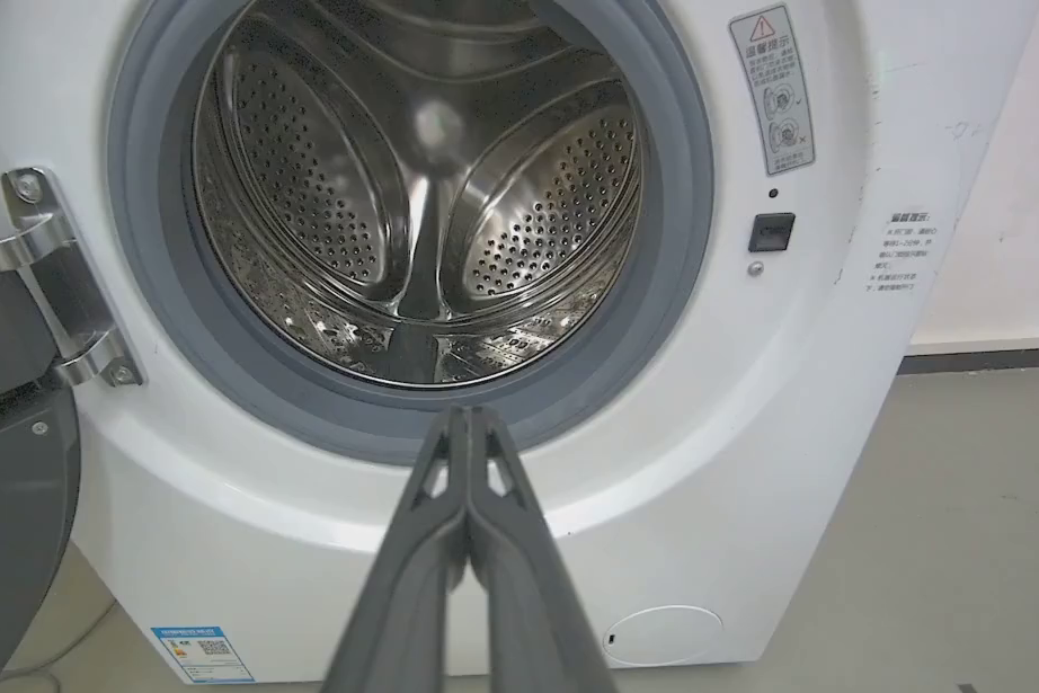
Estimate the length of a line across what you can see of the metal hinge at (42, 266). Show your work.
Actual size ≈ 12.0 cm
Opposite edges: (2, 175), (93, 378)
Size in pixels = √((93 − 2)² + (378 − 175)²) = 222 px
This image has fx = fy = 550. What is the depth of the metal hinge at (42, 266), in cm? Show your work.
Distance from the camera = focal length × actual size / size in pixels = 550 × 12.0 / 222 = 29.7 cm
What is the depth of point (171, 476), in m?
0.40
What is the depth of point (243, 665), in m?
0.56
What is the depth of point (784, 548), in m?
0.45
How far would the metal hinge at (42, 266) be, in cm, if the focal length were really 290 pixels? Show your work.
Distance from the camera = focal length × actual size / size in pixels = 290 × 12.0 / 222 = 15.7 cm
